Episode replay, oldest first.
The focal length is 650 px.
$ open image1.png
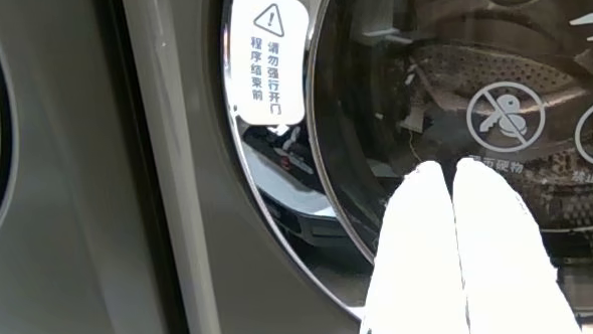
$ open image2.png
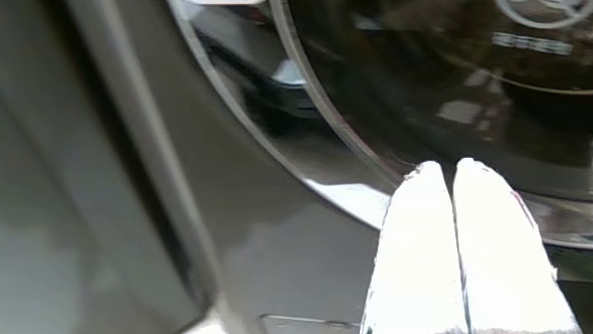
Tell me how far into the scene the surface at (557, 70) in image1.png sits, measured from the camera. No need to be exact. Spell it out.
forty centimetres
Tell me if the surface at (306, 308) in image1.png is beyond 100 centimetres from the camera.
no
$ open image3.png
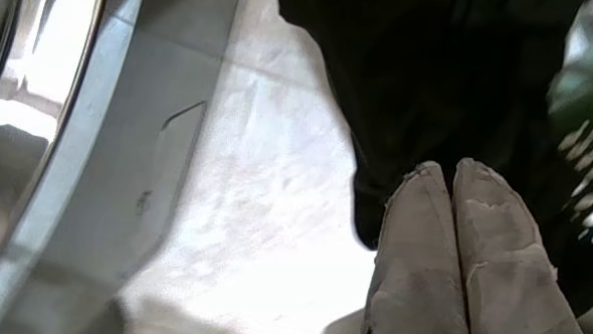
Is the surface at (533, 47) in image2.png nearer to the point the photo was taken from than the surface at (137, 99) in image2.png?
yes
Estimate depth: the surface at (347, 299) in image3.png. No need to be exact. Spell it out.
seventy-four centimetres
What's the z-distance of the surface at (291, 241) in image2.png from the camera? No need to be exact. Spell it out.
fifty-four centimetres
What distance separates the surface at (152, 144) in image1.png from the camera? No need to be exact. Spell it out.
fifty-three centimetres
